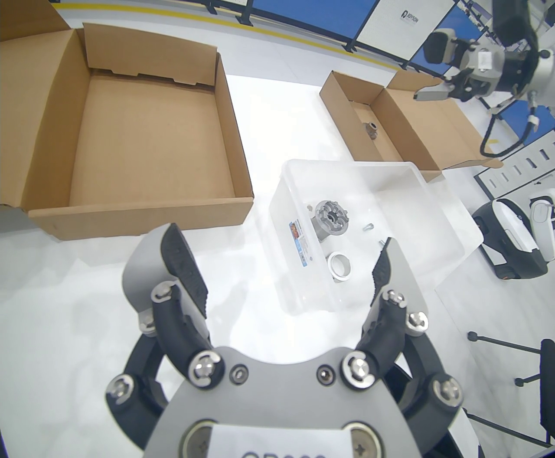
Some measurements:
d_depth(pixel (259, 217), pixel (304, 214)): 8 cm
pixel (107, 372) depth estimate: 20 cm
lens-to-grey toothed metal coupling seen at (331, 217) distance: 31 cm
distance from pixel (62, 145) to the grey toothed metal coupling seen at (331, 217): 36 cm
pixel (398, 63) distance from lens: 232 cm
measured depth of pixel (161, 105): 34 cm
true distance pixel (157, 75) to pixel (259, 217): 31 cm
3D dist pixel (398, 63) to pixel (161, 105): 315 cm
